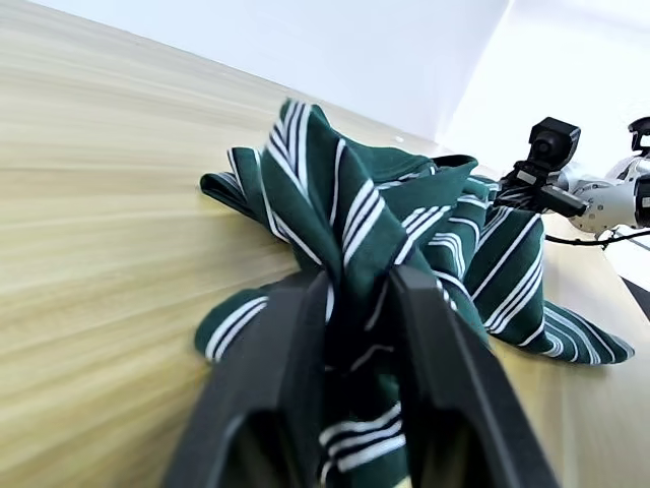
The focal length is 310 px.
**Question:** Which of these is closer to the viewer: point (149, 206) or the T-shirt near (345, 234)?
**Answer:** The T-shirt near (345, 234).

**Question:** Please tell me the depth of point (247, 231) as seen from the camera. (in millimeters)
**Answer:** 182 mm.

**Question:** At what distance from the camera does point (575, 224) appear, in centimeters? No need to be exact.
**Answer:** 38 cm.

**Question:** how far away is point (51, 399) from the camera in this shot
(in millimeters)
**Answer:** 85 mm.

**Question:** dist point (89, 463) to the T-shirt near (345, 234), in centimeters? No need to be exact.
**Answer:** 9 cm.

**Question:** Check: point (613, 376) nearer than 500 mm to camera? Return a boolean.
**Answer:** True

